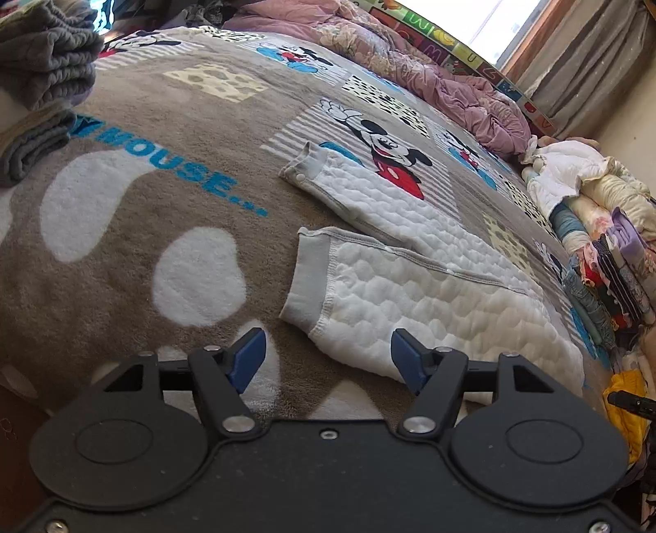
the crumpled purple duvet at x=451, y=82 distance from lens (cm): 131.8
d(the crumpled purple duvet at x=451, y=82, the white quilted garment at x=410, y=279) (cm): 155.1
estimated depth of pixel x=225, y=404 (cm): 6.6
proximity winner the Mickey Mouse blanket at x=144, y=197 vs the white quilted garment at x=410, y=279: Mickey Mouse blanket
sensor-to-pixel x=384, y=211 distance (cm): 32.0
farther item, pixel x=294, y=14 vs pixel x=396, y=239: pixel x=294, y=14
estimated depth of pixel x=67, y=247 (cm): 14.6
farther from camera (pixel x=140, y=178 vs pixel x=431, y=75): pixel x=431, y=75
